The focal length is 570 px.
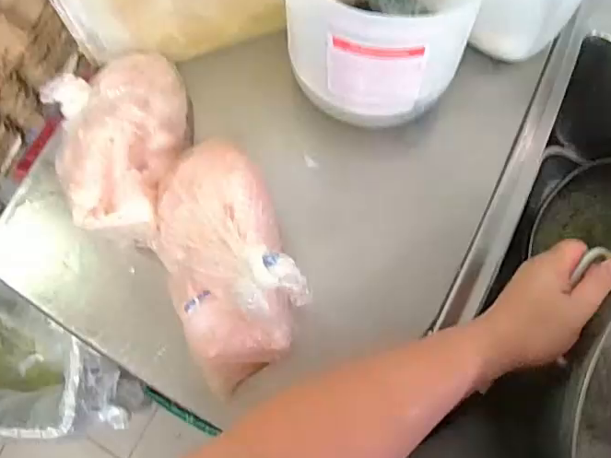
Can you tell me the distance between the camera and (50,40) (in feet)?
1.945

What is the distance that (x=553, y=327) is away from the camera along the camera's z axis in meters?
0.377

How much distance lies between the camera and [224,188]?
40.3cm

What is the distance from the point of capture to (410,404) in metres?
0.366

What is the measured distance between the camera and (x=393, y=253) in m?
0.477

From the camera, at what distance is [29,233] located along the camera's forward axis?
1.598 ft

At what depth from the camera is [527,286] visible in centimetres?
40.3

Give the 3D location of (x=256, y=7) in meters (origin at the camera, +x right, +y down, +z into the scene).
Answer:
(-0.046, -0.204, 0.495)

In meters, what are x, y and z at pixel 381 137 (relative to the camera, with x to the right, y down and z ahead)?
(0.070, -0.085, 0.518)

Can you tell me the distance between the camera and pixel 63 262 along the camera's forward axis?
477 millimetres

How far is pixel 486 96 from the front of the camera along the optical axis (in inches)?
20.59
